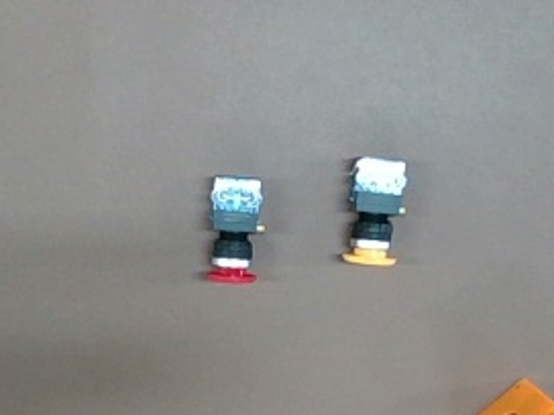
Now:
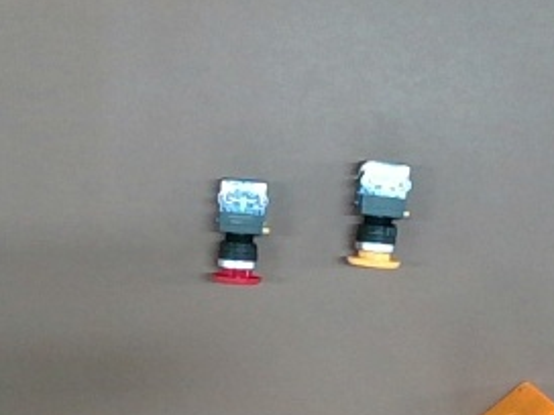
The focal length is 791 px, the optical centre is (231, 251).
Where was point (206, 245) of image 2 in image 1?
[201, 243]
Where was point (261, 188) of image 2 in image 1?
[255, 185]
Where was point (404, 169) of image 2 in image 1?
[399, 165]
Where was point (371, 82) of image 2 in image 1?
[366, 77]
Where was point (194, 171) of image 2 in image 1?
[187, 169]
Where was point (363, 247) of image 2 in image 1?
[358, 244]
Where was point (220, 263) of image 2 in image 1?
[215, 261]
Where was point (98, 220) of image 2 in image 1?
[91, 219]
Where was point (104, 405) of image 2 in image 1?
[99, 406]
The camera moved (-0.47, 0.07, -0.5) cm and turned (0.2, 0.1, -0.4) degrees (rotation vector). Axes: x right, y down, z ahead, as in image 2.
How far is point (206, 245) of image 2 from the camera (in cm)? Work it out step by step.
In image 1: (201, 243)
Lens distortion: small
Without the rotation = (201, 243) rotated by (-0.2, -0.1, 0.4) degrees = (200, 246)
Disparity in x = 200 - 206 = -6 px, too small to triangulate
Depth ≈ 59.7 cm
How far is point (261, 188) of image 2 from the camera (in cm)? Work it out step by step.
In image 1: (255, 185)
Lens distortion: small
Without the rotation = (255, 185) rotated by (-0.2, -0.1, 0.4) degrees = (254, 188)
Disparity in x = 254 - 261 = -7 px, too small to triangulate
Depth ≈ 56.6 cm
